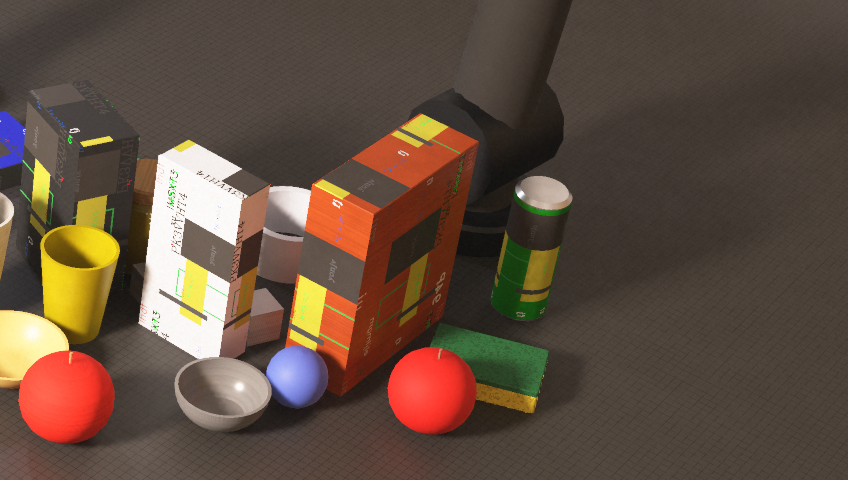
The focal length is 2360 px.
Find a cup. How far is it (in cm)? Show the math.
Position in the image: (77, 279)
Endpoints: (80, 225), (80, 343)
Size in the image = 343 - 225 = 118 px
Physical size ≈ 10.3 cm
Depth = focal length * physical size / size in the image = 2360 * 10.3 / 118 = 206.0 cm
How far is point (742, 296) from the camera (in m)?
2.30
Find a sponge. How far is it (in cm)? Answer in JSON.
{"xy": [497, 366], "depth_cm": 210.0}
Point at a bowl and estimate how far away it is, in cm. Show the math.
Position in the image: (222, 393)
Endpoints: (176, 394), (271, 394)
Size in the image = 271 - 176 = 95 px
Physical size ≈ 8.3 cm
Depth = focal length * physical size / size in the image = 2360 * 8.3 / 95 = 206.2 cm
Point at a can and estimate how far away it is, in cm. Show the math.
Position in the image: (531, 248)
Endpoints: (515, 320), (547, 177)
Size in the image = sqrt((547 - 515)^2 + (320 - 177)^2) = 147 px
Physical size ≈ 14.0 cm
Depth = focal length * physical size / size in the image = 2360 * 14.0 / 147 = 224.8 cm
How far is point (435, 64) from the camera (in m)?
2.58
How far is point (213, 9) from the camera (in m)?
2.60
